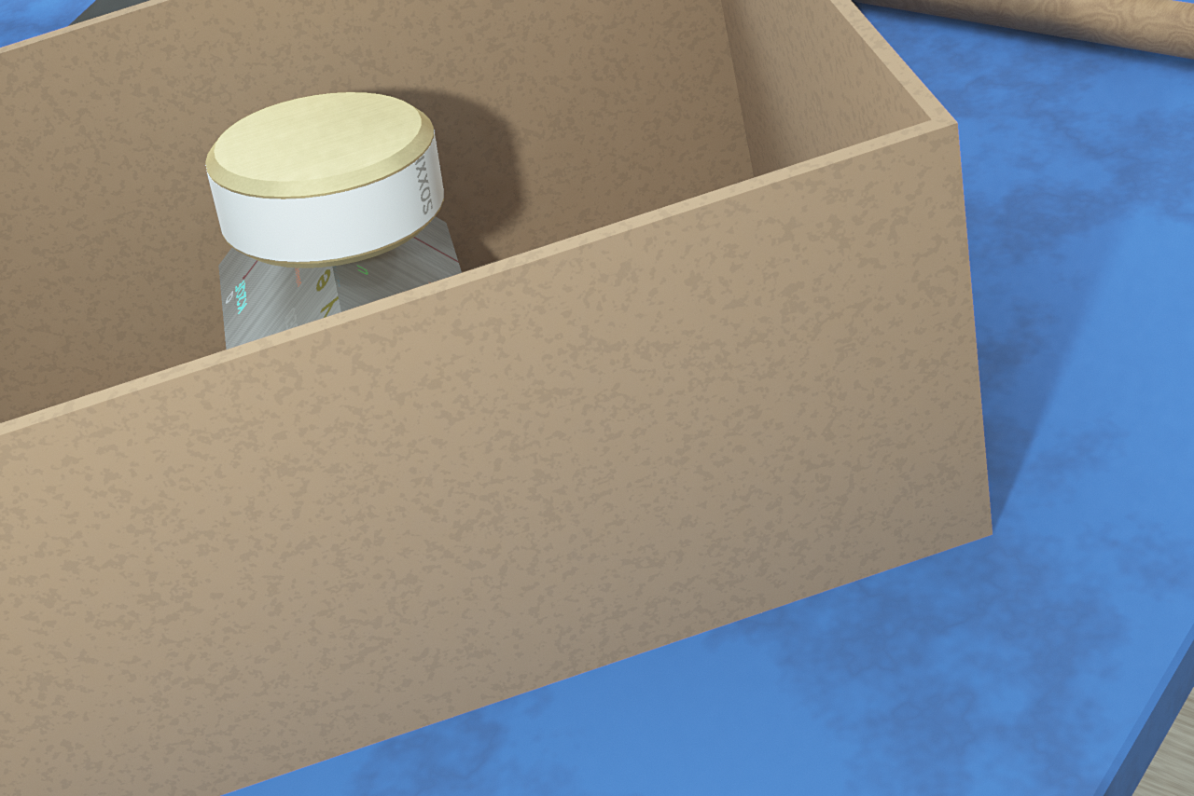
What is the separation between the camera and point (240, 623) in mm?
501

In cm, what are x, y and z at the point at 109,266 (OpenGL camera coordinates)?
(-21.4, 5.8, -70.1)

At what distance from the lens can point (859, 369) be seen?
49.7cm

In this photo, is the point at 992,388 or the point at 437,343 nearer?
the point at 437,343

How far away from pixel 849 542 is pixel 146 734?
0.242m

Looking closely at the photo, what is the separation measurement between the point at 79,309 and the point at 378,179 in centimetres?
21.5

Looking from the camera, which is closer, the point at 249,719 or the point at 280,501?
the point at 280,501

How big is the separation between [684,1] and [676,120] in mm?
57

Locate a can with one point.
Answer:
[326, 179]

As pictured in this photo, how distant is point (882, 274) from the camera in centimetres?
47.7

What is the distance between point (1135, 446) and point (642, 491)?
0.631 feet

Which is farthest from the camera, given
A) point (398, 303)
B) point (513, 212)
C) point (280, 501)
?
point (513, 212)

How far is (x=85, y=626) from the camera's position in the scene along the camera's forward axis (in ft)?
1.597

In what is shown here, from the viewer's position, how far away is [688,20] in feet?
2.280

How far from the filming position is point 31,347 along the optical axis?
2.351 ft

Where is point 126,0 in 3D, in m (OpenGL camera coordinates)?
(-0.311, 0.263, -1.055)

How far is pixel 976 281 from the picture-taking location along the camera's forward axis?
66.3 cm

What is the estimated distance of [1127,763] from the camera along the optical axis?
487 mm
